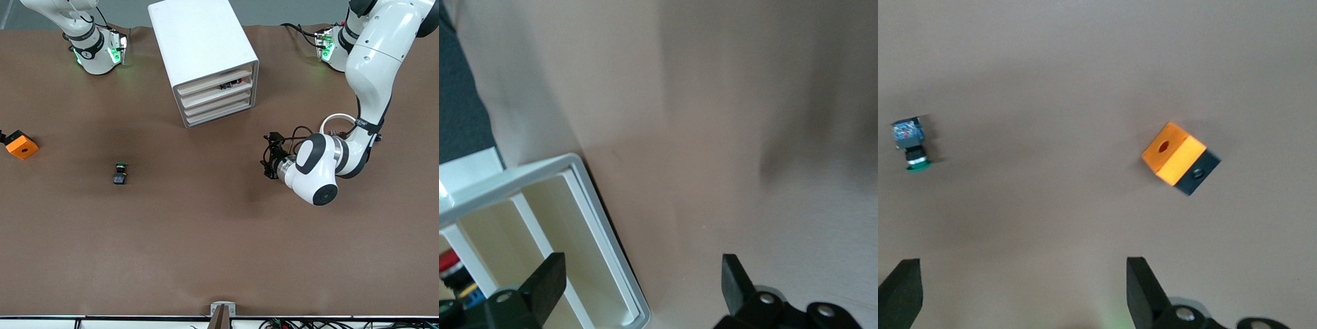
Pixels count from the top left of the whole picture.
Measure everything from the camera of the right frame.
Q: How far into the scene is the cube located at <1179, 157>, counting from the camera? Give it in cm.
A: ~48.9 centimetres
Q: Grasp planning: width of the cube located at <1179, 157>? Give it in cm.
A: ~9.4 centimetres
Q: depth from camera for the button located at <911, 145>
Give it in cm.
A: ~51.2 centimetres
